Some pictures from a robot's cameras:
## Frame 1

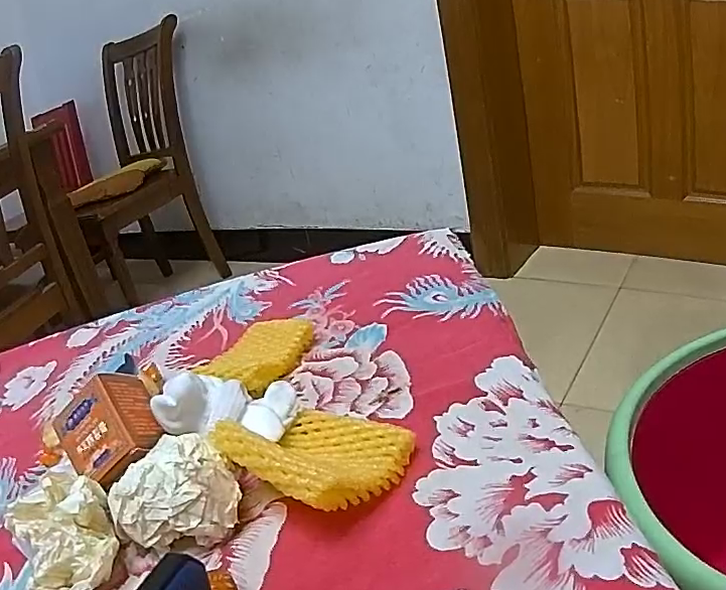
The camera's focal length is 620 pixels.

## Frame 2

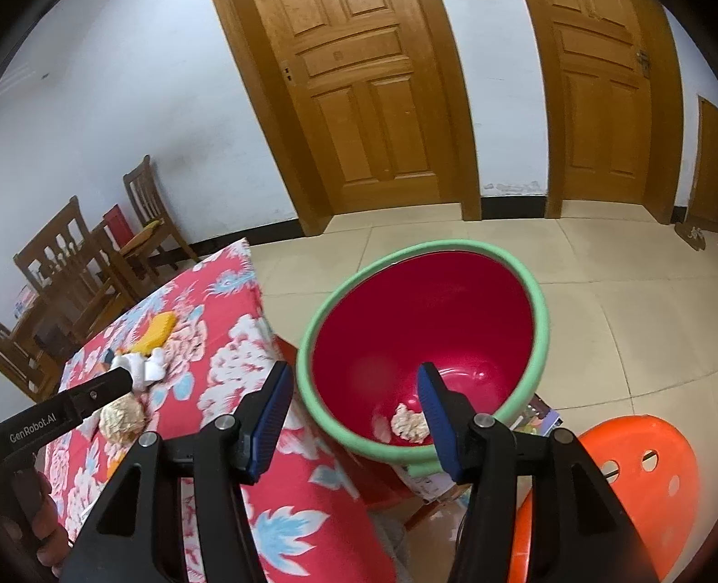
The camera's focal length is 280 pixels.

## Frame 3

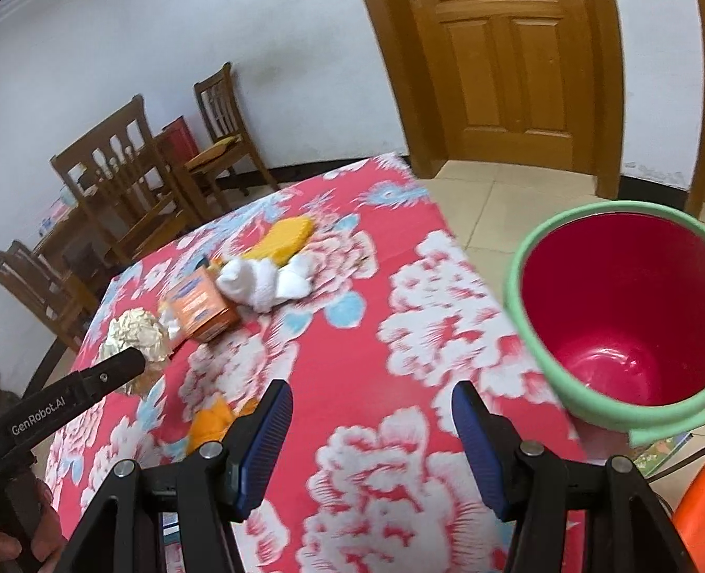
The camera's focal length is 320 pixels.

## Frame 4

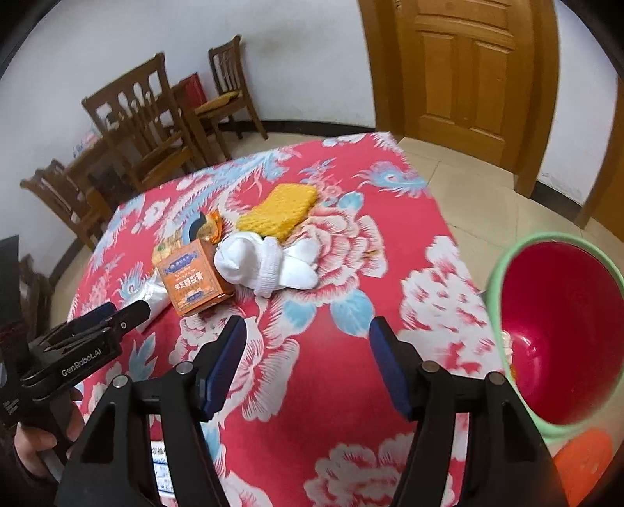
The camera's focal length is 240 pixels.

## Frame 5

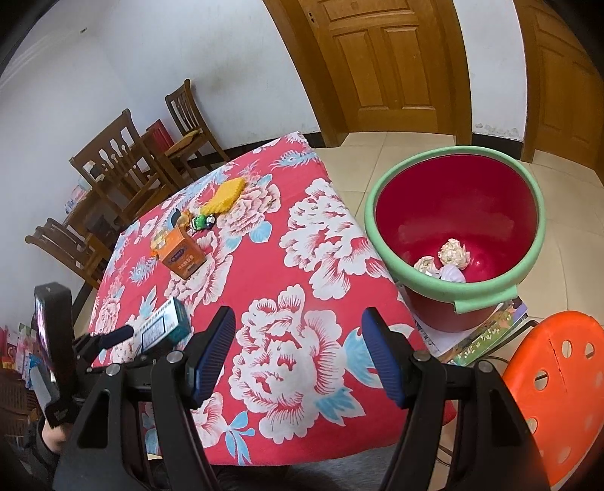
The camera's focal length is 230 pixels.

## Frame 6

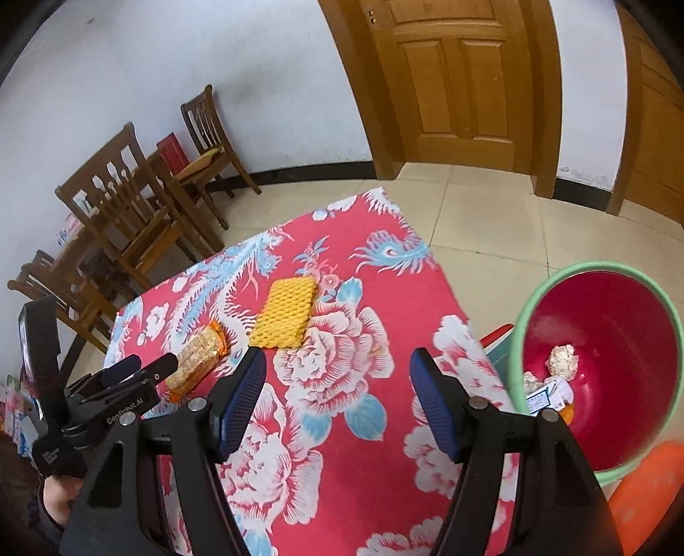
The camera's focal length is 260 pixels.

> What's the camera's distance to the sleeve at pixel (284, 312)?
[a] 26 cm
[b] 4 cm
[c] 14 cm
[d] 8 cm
[a]
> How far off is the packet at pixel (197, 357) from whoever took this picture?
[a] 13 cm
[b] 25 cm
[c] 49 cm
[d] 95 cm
[b]
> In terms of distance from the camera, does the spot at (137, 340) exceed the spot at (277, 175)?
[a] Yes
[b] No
[b]
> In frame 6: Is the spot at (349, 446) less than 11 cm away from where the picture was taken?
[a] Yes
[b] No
[b]
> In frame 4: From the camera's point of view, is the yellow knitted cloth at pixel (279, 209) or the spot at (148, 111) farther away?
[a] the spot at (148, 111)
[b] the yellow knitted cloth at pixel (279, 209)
[a]
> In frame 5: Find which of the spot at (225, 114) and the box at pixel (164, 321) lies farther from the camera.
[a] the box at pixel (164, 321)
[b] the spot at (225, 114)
[b]
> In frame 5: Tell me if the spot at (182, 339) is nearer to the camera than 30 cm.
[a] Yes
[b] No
[a]
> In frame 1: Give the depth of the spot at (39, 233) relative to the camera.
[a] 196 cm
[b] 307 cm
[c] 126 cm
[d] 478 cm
[c]
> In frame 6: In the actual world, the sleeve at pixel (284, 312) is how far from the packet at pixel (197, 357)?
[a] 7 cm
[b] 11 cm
[b]
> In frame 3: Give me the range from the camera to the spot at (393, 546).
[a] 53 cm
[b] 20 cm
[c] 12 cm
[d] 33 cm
[c]
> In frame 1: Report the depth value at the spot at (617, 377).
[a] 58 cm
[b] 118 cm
[b]
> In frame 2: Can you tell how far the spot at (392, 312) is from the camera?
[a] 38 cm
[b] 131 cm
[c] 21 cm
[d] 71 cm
[a]
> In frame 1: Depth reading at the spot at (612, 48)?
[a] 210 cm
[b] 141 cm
[b]
